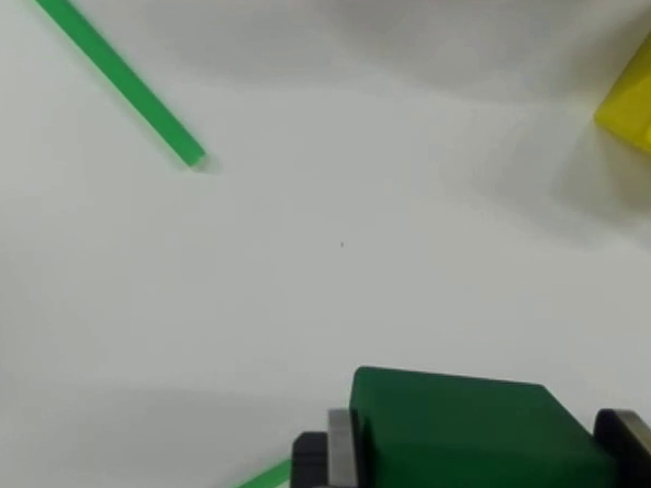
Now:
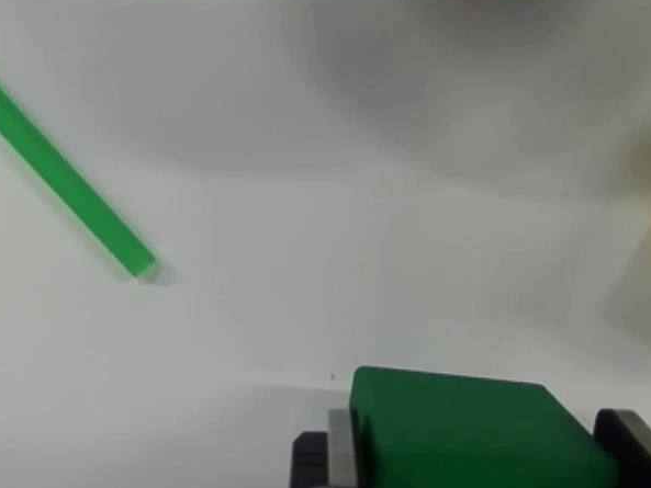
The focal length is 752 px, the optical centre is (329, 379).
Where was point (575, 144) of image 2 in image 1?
[530, 55]
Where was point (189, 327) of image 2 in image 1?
[231, 206]
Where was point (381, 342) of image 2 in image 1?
[379, 217]
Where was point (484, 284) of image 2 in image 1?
[459, 169]
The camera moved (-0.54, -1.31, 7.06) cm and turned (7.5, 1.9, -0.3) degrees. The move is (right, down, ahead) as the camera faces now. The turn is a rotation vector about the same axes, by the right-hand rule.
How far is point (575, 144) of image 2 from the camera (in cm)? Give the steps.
In image 1: (530, 55)
Lens distortion: small
Without the rotation = (530, 55) rotated by (-7.5, -1.9, 0.3) degrees = (496, 169)
Disparity in x = 496 - 575 = -79 px
Pixels from centre = 496 - 329 = 167 px
Depth = (focal length × move right - pixels from centre × move ahead) / disparity = (752 × (-0.54) - 167 × 7.06) / (-79) = (-406.08 - 1179.02) / (-79) = -1585.1 / (-79) = 20.1 cm
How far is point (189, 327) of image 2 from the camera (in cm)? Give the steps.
In image 1: (231, 206)
Lens distortion: small
Without the rotation = (231, 206) rotated by (-7.5, -1.9, 0.3) degrees = (208, 306)
Disparity in y = 306 - 327 = -21 px
Pixels from centre = 306 - 379 = -73 px
Depth = (focal length × move down - pixels from centre × move ahead) / disparity = (752 × (-1.31) - (-73) × 7.06) / (-21) = (-985.12 - (-515.38)) / (-21) = -469.74 / (-21) = 22.4 cm
